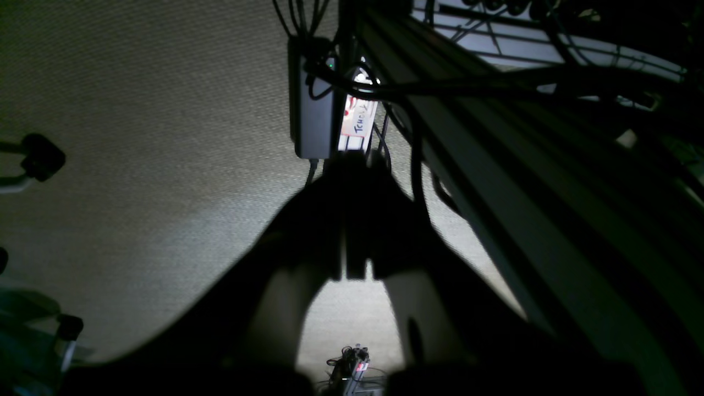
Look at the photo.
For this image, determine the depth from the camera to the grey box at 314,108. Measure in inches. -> The grey box at 314,108 sits about 21.9 inches away.
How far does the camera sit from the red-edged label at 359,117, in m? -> Estimated at 0.575 meters.
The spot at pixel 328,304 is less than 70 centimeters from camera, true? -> no
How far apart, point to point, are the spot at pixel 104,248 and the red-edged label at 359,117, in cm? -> I'd say 76.2 centimeters.
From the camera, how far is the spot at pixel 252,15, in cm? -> About 49.8 centimeters from the camera.
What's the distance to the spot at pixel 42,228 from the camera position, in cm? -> Roughly 71.7 centimeters from the viewpoint.
